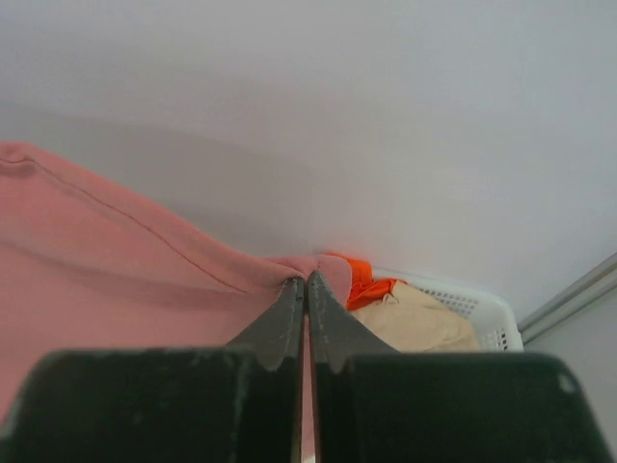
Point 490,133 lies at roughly 40 centimeters from the camera.
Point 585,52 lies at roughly 32 centimeters from the camera.
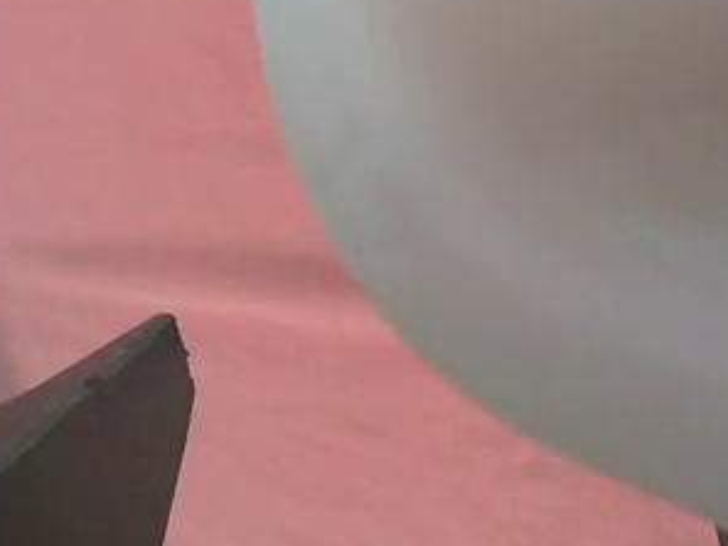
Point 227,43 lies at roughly 33 centimeters from the camera.
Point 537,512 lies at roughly 28 centimeters from the camera.
